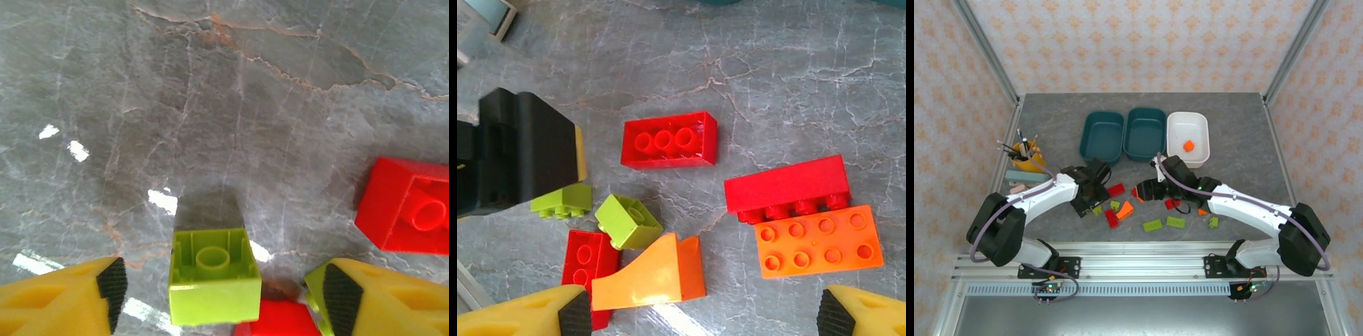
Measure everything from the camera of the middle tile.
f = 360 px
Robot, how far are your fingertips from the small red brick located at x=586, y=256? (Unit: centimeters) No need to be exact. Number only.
17

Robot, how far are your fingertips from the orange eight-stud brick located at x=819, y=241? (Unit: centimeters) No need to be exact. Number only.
11

